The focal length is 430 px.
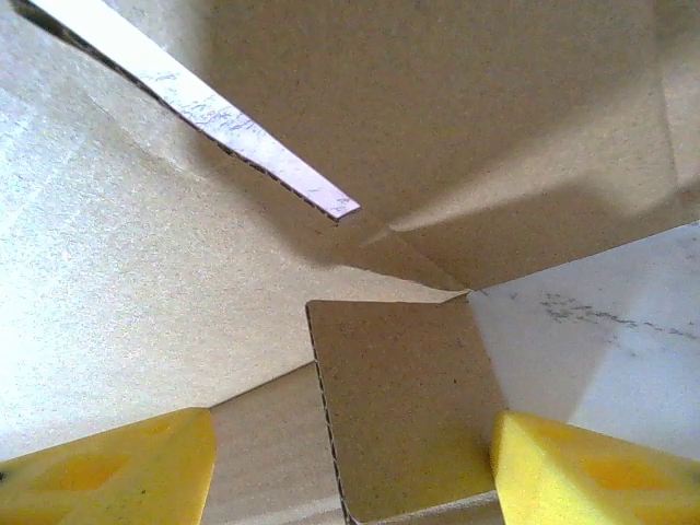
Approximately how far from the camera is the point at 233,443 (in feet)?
0.511

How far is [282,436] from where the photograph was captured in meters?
0.144

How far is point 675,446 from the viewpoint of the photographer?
85 mm

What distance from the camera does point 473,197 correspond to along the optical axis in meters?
0.083

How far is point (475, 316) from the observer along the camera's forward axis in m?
0.117

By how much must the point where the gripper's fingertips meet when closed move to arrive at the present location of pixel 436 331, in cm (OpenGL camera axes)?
(2.1, 2.0, -1.4)

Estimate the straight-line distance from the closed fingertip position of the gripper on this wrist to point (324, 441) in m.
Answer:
0.045

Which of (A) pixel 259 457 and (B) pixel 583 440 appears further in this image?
(A) pixel 259 457

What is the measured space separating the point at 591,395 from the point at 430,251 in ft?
0.159

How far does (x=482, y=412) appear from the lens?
100mm

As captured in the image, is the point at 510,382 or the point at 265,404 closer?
the point at 510,382

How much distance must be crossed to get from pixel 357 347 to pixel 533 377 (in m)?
0.045

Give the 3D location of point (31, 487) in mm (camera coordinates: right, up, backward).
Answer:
(-45, -31, -61)

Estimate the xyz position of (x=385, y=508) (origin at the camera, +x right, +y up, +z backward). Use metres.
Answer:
(0.007, -0.045, -0.080)

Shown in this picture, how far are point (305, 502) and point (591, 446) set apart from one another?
0.298 ft

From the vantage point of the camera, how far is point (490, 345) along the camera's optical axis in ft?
0.368

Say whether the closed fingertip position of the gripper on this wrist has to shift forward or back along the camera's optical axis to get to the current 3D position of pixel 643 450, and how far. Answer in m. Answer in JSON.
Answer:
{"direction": "back", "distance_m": 0.022}

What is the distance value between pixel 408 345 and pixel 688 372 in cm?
5.7

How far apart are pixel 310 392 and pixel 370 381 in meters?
0.056

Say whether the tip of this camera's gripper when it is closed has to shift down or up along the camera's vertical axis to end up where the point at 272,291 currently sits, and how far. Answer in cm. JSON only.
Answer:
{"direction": "up", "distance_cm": 3.0}

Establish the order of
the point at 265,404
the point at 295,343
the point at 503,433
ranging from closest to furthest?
the point at 503,433 → the point at 295,343 → the point at 265,404

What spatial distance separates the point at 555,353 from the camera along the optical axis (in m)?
0.103

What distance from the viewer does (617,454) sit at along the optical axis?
70 mm

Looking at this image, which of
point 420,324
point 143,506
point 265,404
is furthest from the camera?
point 265,404

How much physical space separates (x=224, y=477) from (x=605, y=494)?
0.433 ft

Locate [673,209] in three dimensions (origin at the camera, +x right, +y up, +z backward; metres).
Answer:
(0.069, 0.012, -0.091)

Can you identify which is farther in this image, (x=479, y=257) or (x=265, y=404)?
(x=265, y=404)
